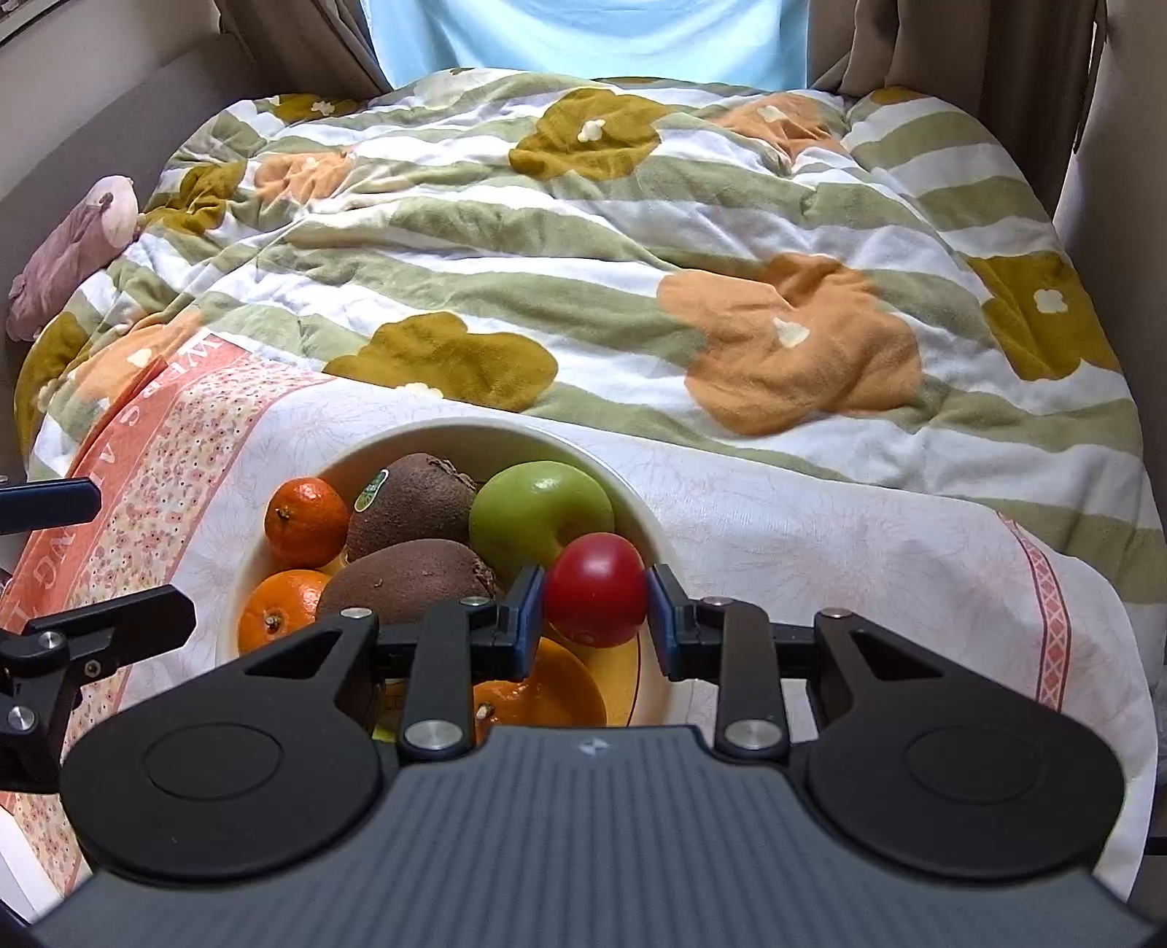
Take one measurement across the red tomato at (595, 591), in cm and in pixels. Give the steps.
Real span ≈ 2.9 cm
Edges: (595, 533), (595, 646)
Apparent span = 646 - 533 = 113 px
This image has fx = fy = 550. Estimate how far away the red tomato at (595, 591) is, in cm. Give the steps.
Distance from the camera = focal length * real span / apparent span = 550 * 2.9 / 113 = 14.1 cm
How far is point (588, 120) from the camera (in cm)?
73.5
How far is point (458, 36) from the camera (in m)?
1.103
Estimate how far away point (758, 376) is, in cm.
48.4
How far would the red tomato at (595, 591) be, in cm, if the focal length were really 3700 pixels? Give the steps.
Distance from the camera = focal length * real span / apparent span = 3700 * 2.9 / 113 = 95.0 cm
